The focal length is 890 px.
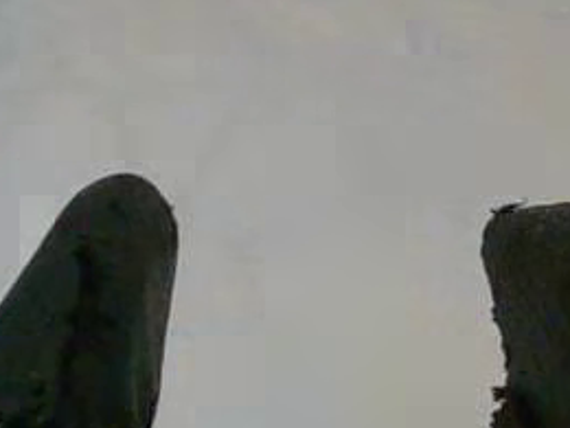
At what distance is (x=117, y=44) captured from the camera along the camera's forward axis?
0.52 metres

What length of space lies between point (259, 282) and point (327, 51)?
0.19 m

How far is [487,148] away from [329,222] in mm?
97

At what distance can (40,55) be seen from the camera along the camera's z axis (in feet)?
1.66

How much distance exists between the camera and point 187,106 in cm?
47.1

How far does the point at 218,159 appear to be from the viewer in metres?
0.44

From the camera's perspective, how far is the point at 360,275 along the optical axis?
0.38 metres

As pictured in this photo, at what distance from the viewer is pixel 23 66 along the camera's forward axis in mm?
497

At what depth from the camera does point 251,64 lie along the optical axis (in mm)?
500

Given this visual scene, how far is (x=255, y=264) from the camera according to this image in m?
0.38

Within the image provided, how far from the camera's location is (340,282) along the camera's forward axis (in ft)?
1.22

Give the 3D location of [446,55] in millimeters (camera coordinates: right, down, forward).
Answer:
(91, -89, 507)

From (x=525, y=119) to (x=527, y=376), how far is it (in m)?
0.39

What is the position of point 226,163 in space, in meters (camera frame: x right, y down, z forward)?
(-0.029, -0.024, 0.434)

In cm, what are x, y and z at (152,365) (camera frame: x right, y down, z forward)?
(-1.2, 1.3, 8.0)
